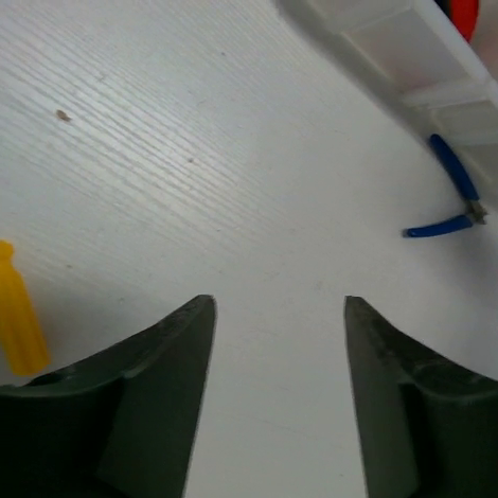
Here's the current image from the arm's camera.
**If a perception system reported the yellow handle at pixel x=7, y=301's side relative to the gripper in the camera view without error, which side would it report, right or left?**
left

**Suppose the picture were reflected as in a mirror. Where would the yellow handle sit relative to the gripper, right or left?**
right

